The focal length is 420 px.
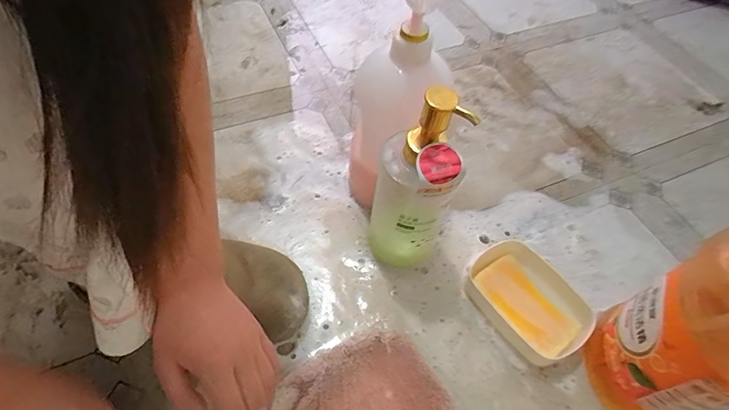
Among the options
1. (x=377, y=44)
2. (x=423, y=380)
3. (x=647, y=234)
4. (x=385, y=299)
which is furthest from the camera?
(x=377, y=44)

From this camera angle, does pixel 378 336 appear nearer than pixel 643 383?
No

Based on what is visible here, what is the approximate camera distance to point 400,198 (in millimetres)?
369

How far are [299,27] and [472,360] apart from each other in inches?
23.26

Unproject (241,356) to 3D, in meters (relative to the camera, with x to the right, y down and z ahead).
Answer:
(-0.090, 0.111, 0.308)

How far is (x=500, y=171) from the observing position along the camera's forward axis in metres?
0.562

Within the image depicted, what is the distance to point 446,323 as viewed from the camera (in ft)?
1.393

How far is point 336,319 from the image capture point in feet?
1.397

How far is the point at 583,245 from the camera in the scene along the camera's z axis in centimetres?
48.8

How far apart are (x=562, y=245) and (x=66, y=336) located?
1.719 feet

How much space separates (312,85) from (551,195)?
369 millimetres

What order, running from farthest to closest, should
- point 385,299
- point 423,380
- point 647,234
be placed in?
point 647,234
point 385,299
point 423,380

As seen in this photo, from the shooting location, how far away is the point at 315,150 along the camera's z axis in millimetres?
552

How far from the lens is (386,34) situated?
0.677m

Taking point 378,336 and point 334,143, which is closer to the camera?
point 378,336

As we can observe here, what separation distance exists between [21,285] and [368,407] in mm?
364

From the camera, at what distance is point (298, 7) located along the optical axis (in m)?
0.758

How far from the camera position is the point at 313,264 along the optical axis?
1.509 ft

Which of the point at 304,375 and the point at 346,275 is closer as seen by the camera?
the point at 304,375

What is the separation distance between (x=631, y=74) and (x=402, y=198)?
21.18 inches

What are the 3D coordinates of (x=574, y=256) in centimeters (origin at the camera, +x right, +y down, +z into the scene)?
(23.9, 5.8, 48.2)

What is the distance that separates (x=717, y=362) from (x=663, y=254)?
23.7 centimetres

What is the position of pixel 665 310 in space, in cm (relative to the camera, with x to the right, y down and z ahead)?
(22.9, 8.0, 32.3)
